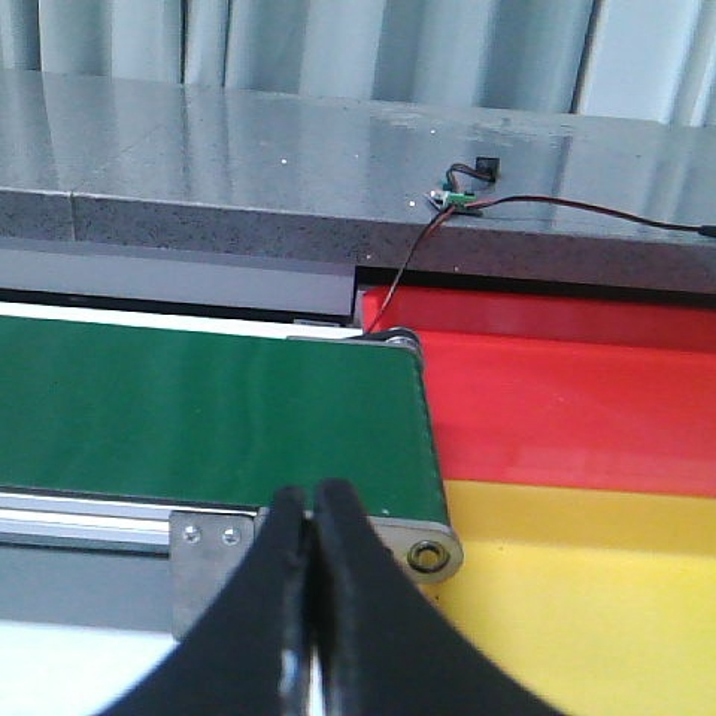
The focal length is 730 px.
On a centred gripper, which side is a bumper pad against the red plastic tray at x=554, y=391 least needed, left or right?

Left

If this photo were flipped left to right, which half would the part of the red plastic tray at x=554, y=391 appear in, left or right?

Left

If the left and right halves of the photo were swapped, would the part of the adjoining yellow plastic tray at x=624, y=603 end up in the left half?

Yes

